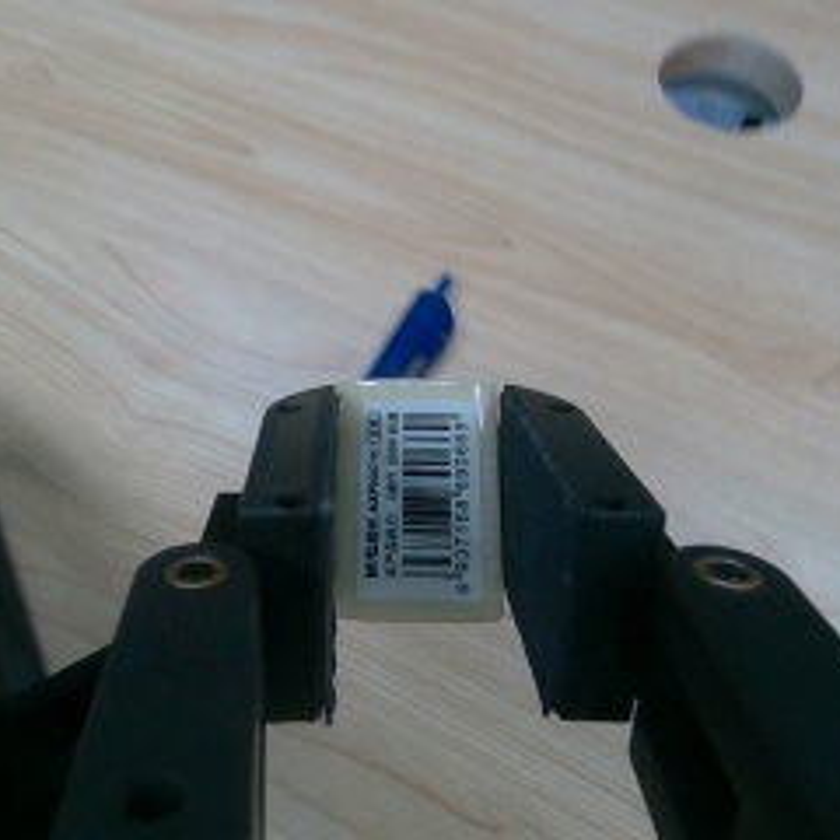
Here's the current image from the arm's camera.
### If the two were slid sideways, each keeping its distance from the camera, until they overlapped in the picture, which of the blue pen at pixel 421,334 or the white label at pixel 421,432 would be partly hidden?
the blue pen

### If the white label at pixel 421,432 and the blue pen at pixel 421,334 were towed in a line straight toward the camera, would the white label at pixel 421,432 be in front?
yes

### With pixel rows counted downward from the top edge, which has the smaller row number, the blue pen at pixel 421,334 or the small white eraser at pixel 418,533?
the blue pen

